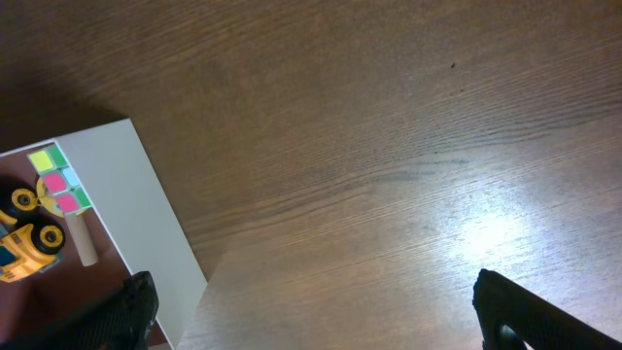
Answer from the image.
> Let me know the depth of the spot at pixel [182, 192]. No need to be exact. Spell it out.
thirty-two centimetres
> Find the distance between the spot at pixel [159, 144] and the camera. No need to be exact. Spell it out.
thirty centimetres
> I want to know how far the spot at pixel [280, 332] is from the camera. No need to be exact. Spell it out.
thirty-seven centimetres
